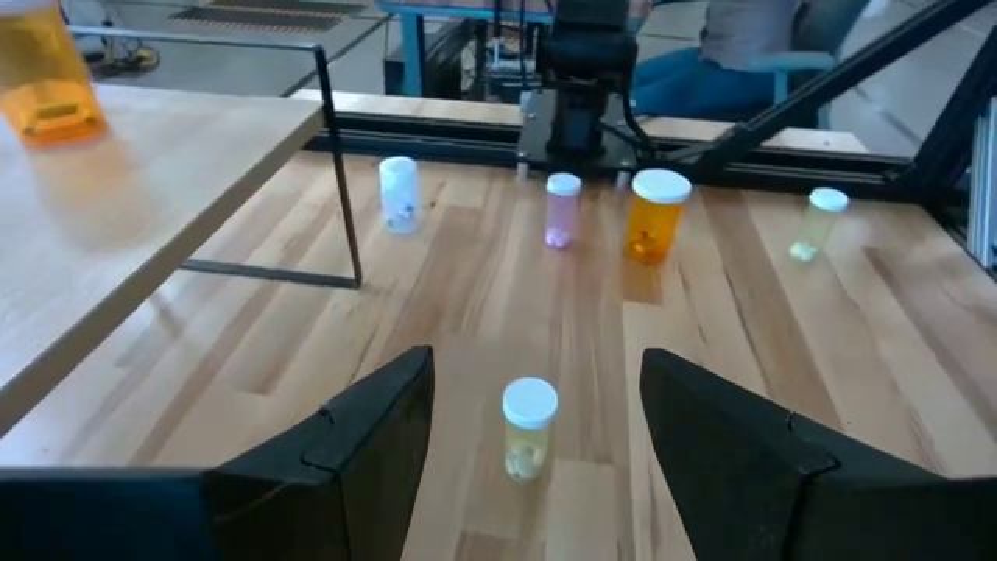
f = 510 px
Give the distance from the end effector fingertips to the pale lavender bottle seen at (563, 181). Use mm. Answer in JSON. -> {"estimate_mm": 325}
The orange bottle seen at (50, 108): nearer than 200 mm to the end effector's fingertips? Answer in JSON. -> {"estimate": false}
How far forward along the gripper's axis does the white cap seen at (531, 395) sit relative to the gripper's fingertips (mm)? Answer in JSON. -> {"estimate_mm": 118}
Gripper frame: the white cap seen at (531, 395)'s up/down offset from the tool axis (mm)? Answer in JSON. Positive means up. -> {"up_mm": -80}
